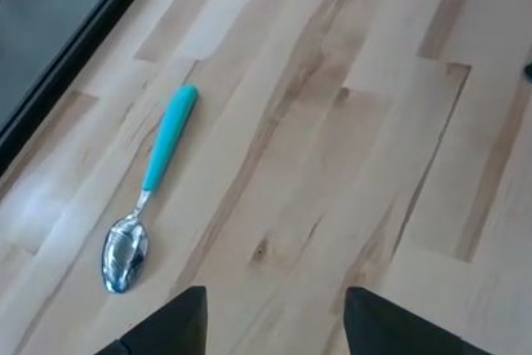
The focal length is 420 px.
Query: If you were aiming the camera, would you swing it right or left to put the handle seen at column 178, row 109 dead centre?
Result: Left.
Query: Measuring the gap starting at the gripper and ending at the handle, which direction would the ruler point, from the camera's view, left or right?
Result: Left.
